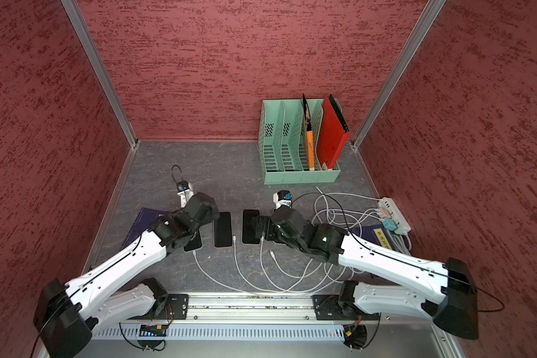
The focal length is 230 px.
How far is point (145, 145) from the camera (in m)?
1.226
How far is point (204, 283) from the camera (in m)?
0.802
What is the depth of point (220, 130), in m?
1.223
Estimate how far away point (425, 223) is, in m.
0.837
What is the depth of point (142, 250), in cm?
49.4
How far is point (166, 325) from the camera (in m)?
0.726
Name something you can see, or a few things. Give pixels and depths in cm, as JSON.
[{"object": "white charging cable loose end", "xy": [284, 272], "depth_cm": 82.0}, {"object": "white power strip", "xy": [403, 227], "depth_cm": 90.0}, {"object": "white charging cable", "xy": [206, 274], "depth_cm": 81.8}, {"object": "green plastic file organizer", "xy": [284, 158], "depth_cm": 115.5}, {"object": "red folder", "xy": [333, 132], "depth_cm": 93.0}, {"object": "orange black book", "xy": [309, 144], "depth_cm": 89.3}]
